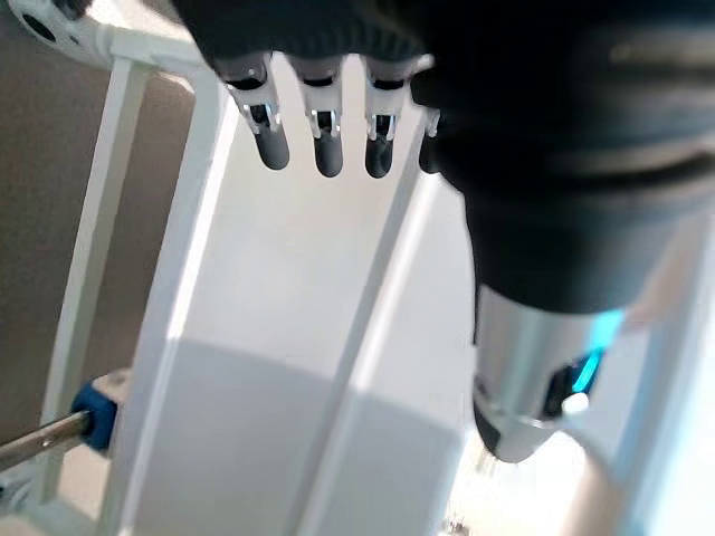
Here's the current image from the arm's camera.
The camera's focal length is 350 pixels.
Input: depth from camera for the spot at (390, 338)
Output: I'd say 196 millimetres.
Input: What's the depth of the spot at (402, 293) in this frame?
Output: 192 millimetres or so.
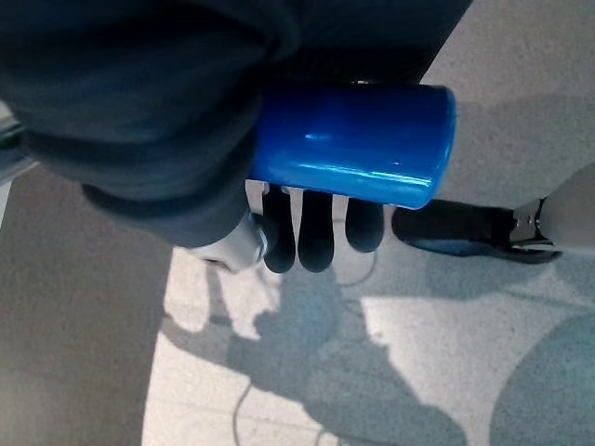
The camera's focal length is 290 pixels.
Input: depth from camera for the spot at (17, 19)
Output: I'd say 38 millimetres.
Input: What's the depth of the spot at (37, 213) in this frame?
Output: 474 millimetres or so.
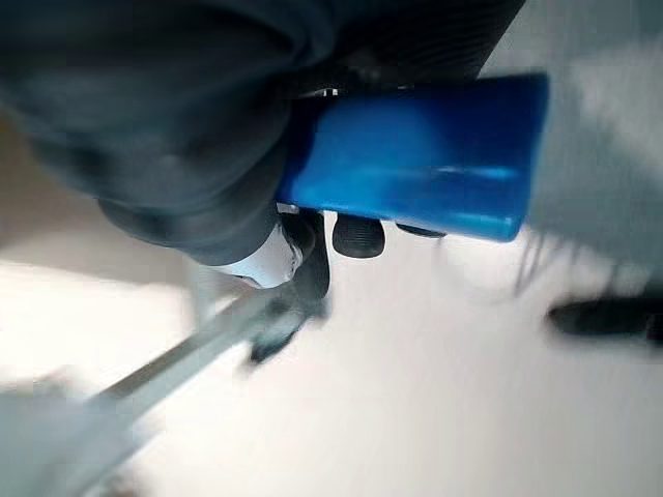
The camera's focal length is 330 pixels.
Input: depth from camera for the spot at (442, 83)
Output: I'd say 70 millimetres.
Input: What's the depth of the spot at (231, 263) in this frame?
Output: 82 millimetres or so.
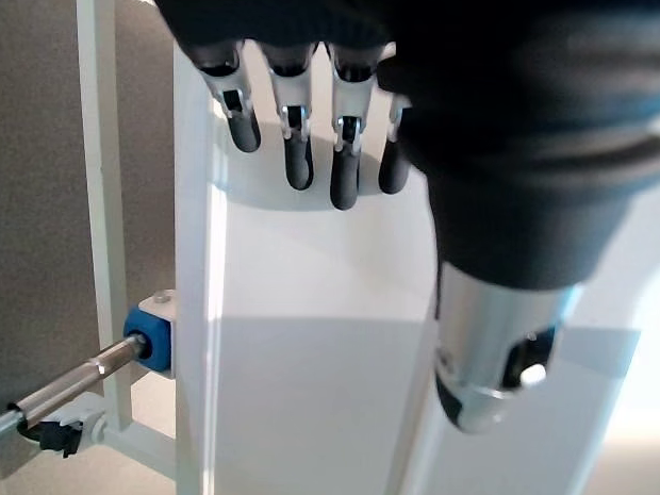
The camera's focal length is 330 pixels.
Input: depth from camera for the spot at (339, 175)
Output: I'd say 165 millimetres.
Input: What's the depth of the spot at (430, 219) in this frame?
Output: 162 millimetres or so.
